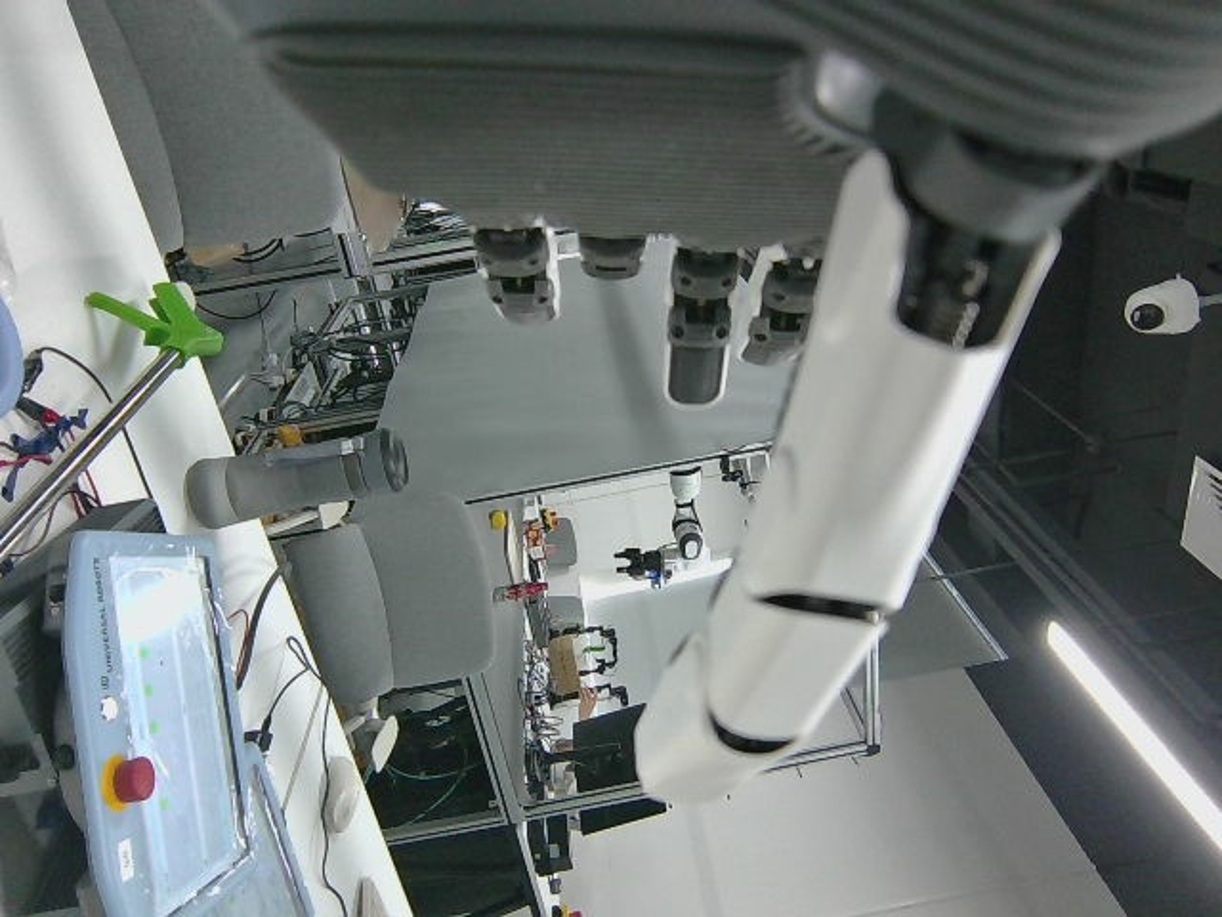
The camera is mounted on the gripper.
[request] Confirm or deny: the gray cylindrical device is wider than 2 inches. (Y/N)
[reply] Y
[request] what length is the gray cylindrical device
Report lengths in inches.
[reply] 9.3
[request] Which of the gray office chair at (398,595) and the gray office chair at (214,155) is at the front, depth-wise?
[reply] gray office chair at (214,155)
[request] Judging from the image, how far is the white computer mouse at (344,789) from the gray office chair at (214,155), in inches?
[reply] 37.1
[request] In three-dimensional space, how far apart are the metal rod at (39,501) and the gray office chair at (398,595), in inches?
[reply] 58.4
